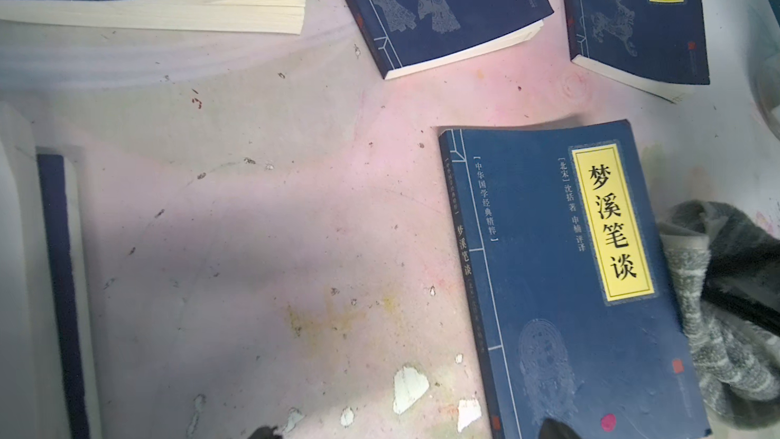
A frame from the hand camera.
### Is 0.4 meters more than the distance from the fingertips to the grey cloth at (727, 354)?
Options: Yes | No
Yes

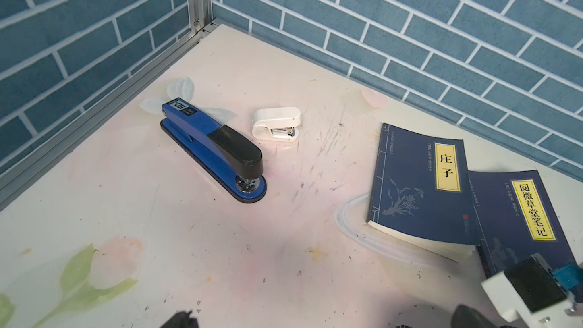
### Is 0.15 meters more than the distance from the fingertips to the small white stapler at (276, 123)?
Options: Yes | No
No

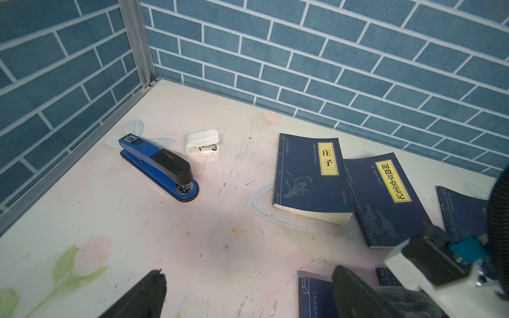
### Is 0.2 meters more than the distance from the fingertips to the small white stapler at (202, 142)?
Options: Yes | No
No

